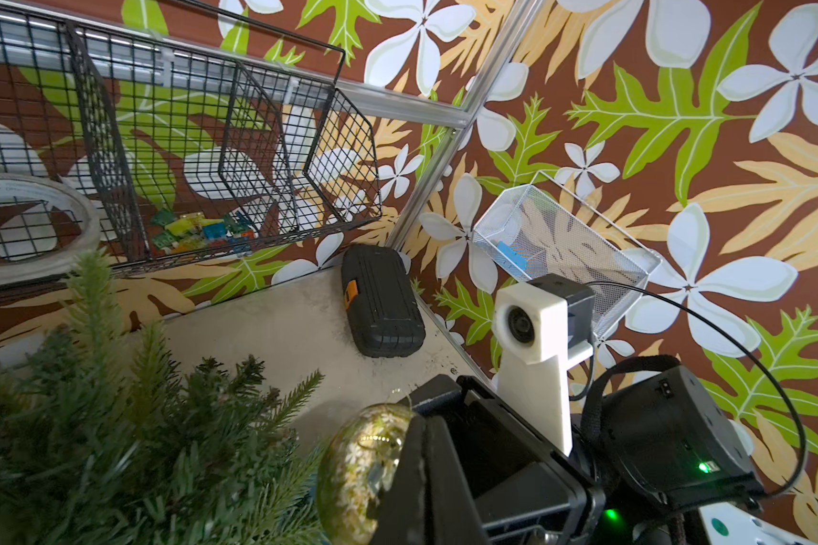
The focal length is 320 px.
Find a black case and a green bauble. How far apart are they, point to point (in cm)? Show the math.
Black case: at (385, 315), depth ≈ 63.2 cm
Green bauble: at (359, 463), depth ≈ 14.0 cm
Offset across the image ≈ 5.7 cm
Depth offset = 63.2 − 14.0 = 49.2 cm
Total distance = √(offset across the image² + depth offset²) = √(5.7² + 49.2²) = 49.5 cm
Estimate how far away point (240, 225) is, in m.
0.333
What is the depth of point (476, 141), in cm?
70.3
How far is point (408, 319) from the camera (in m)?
0.655
